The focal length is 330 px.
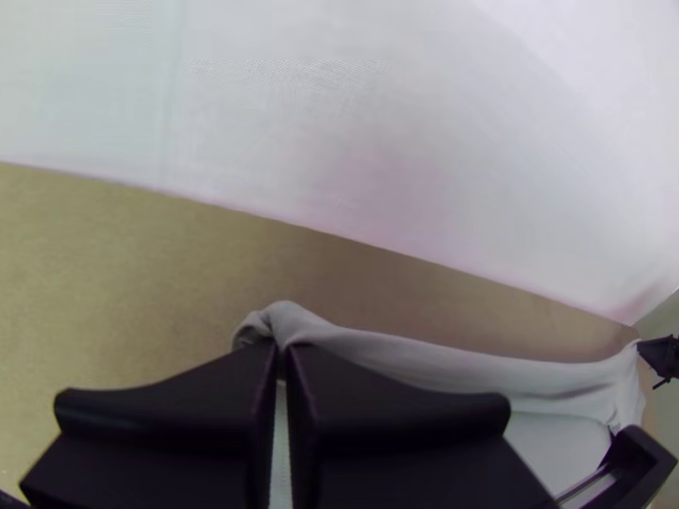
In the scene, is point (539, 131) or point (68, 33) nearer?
point (68, 33)

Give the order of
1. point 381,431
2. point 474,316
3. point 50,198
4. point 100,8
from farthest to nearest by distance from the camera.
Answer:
point 474,316 → point 50,198 → point 100,8 → point 381,431

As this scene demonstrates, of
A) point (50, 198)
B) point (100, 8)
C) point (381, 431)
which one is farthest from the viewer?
point (50, 198)

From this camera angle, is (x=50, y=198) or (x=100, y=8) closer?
(x=100, y=8)

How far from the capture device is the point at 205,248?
166 mm

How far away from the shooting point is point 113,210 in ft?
0.498

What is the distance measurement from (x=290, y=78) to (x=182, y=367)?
0.473 ft

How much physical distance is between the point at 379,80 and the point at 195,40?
90 mm

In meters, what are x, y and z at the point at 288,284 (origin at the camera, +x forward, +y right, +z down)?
(0.177, -0.028, 0.016)

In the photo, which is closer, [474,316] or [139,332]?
[139,332]

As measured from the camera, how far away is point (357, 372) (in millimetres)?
69

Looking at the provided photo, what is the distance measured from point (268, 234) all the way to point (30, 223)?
14.6 cm

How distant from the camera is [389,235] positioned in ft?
0.766

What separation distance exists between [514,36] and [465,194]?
4.46 inches

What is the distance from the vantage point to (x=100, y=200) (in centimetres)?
15.1

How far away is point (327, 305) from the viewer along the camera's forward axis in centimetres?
18.1

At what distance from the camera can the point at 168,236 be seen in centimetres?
16.0

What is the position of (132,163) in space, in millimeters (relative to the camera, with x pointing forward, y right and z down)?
(161, -121, -56)

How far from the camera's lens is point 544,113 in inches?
6.32

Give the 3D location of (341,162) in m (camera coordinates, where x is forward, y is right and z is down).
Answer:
(0.184, 0.002, -0.053)

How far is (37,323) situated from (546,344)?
1.266 ft

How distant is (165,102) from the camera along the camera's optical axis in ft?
0.448

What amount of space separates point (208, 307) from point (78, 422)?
0.121m
